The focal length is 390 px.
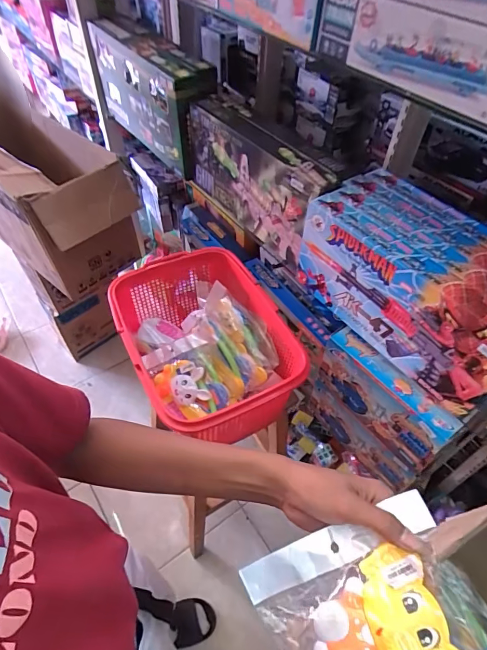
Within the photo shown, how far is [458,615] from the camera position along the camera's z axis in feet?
0.928

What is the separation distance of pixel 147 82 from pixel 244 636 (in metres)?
1.516

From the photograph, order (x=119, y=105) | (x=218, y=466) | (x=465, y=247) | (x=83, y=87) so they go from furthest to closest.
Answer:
1. (x=83, y=87)
2. (x=119, y=105)
3. (x=465, y=247)
4. (x=218, y=466)

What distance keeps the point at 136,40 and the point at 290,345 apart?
922 millimetres

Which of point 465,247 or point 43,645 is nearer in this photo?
point 43,645

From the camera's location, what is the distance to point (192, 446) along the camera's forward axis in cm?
39.7

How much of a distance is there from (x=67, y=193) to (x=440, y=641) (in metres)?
1.049

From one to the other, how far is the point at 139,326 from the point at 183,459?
21.34 inches

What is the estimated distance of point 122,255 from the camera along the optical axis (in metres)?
1.230

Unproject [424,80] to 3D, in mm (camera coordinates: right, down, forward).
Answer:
(221, -298, 479)

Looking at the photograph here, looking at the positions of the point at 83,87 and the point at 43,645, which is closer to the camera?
the point at 43,645

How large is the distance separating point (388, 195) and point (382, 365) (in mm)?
311

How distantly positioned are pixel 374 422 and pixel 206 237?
693 mm

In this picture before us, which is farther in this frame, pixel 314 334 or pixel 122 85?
pixel 122 85

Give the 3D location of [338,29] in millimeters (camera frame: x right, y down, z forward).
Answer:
(129, -399, 531)

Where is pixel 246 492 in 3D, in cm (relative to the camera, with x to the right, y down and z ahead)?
(0.3, 16.1, 37.9)

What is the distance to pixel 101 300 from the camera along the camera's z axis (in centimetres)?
156.6

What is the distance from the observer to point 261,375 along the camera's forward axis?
79.5cm

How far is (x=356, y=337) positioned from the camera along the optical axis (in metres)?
0.771

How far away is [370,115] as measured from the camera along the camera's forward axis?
98.0 cm

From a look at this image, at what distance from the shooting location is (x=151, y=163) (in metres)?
1.331

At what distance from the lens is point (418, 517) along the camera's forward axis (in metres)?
0.322

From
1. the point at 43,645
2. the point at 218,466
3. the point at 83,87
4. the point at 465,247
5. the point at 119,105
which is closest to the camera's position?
the point at 43,645
